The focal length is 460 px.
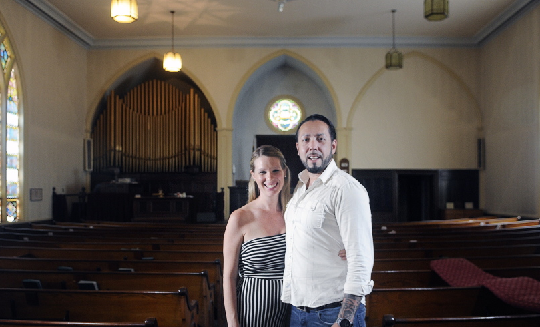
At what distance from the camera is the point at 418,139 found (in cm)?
1125

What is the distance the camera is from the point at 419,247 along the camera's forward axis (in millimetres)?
4566

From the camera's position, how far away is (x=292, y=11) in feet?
31.0

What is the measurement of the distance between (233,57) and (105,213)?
474 cm

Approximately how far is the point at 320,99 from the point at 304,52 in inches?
65.3

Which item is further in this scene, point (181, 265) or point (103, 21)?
point (103, 21)

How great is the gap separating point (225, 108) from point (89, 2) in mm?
3730

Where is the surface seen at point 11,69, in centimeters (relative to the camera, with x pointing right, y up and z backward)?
(-470, 170, -858)

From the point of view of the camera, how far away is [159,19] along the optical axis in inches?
392

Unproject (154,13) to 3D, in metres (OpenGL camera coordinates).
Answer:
(-2.36, 3.07, -9.60)

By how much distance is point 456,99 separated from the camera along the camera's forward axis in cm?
1126

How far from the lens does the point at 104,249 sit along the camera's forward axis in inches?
174

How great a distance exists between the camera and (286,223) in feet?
5.23

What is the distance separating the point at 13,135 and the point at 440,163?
929 cm

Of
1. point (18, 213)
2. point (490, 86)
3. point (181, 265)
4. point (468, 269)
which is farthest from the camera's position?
point (490, 86)

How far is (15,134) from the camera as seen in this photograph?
28.5 ft

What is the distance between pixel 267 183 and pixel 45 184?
359 inches

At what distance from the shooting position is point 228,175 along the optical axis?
11187 mm

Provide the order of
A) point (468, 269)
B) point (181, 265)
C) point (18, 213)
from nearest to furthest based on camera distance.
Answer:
point (468, 269)
point (181, 265)
point (18, 213)

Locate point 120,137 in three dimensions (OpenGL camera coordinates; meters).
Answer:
(-3.65, 0.64, -11.39)

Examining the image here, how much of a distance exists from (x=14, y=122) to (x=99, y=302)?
7.34m

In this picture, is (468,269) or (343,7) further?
(343,7)

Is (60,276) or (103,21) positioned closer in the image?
(60,276)
